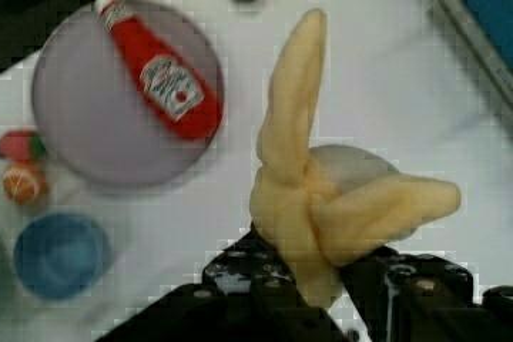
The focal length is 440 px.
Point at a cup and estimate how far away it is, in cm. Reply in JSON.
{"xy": [60, 254], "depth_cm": 53.8}
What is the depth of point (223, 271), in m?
0.130
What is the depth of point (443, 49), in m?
0.559
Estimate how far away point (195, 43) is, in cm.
53.2
